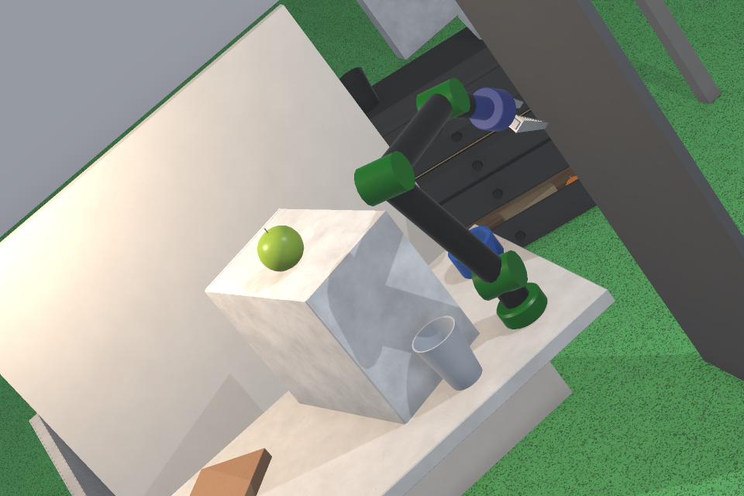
The width of the cup seen at [448, 353] is 0.07 m.
Lengthwise, the cup seen at [448, 353] comes in at around 0.13 m.
